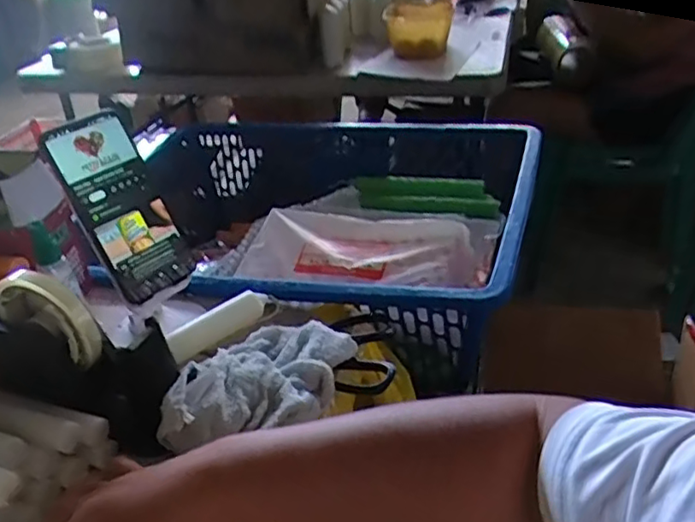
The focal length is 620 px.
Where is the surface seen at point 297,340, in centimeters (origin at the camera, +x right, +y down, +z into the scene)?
(-4.4, 7.0, 55.2)

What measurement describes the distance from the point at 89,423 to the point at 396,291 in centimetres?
28.9

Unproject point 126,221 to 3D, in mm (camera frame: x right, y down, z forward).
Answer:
(-196, -35, 549)

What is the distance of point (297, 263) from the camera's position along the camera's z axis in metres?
0.75

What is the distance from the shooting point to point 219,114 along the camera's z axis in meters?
2.65

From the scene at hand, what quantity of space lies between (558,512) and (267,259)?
0.52m

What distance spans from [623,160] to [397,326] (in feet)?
4.32

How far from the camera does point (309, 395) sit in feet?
1.62

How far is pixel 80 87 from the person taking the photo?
1.63 meters

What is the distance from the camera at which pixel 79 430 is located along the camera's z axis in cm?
45.3

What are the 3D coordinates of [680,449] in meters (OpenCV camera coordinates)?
(0.146, 0.083, 0.275)

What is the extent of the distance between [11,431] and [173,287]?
0.596 ft

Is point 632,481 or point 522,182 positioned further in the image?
point 522,182

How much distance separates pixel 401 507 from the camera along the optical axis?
358 millimetres

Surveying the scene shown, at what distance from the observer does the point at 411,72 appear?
1.29 metres

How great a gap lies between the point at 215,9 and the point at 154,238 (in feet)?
3.47

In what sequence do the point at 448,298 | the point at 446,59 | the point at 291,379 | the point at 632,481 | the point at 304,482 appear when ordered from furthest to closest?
the point at 446,59
the point at 448,298
the point at 291,379
the point at 304,482
the point at 632,481

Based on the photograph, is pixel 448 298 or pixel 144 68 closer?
pixel 448 298

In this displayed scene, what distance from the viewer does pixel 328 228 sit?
31.38 inches

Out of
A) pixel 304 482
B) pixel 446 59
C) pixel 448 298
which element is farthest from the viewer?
pixel 446 59

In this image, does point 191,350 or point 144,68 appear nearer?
point 191,350

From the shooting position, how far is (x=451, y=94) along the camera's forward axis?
1.51 meters

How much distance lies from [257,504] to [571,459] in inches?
6.77
